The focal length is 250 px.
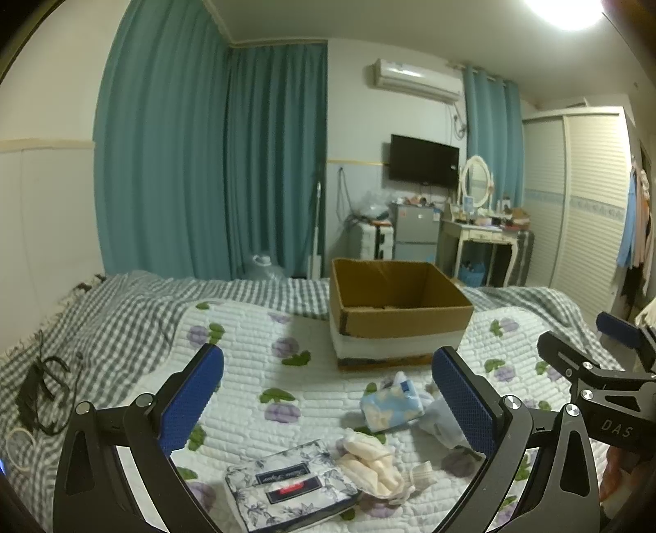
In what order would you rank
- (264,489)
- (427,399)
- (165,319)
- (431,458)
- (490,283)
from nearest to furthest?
(264,489) → (431,458) → (427,399) → (165,319) → (490,283)

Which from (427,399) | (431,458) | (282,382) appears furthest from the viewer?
(282,382)

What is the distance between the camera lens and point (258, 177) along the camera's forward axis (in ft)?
6.972

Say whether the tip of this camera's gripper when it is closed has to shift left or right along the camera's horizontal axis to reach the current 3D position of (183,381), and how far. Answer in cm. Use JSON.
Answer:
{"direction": "left", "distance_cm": 5.2}

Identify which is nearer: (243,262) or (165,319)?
(165,319)

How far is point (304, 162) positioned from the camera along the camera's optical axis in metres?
2.110

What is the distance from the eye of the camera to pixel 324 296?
0.590 metres

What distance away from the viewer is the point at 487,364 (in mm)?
371

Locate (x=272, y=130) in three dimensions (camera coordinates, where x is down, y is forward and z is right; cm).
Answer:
(-131.2, 197.6, -48.3)

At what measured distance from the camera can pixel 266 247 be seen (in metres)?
2.339

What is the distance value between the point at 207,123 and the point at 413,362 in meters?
1.986

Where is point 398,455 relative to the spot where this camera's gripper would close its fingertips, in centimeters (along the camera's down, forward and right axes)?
(18.2, 11.0, 8.8)

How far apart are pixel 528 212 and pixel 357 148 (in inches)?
80.04

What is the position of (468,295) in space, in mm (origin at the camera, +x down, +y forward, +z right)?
(54, 620, 395)

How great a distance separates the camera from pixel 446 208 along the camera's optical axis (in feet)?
7.148

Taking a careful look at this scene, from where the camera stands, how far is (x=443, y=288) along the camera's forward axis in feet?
1.487

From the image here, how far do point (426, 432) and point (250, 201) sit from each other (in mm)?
2257

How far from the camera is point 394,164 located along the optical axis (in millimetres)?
2047

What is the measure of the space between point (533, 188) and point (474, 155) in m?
0.836

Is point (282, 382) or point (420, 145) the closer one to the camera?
point (282, 382)

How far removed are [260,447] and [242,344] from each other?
0.189 meters

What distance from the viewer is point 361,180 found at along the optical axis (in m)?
2.142

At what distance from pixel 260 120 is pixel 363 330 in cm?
228.7

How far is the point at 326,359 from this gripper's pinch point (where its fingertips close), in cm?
28.7

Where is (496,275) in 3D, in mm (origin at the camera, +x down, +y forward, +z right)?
(0, 2279, 1837)

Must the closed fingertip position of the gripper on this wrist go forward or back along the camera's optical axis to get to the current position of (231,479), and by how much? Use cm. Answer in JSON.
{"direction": "forward", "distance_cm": 4.1}

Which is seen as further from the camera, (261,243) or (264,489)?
(261,243)
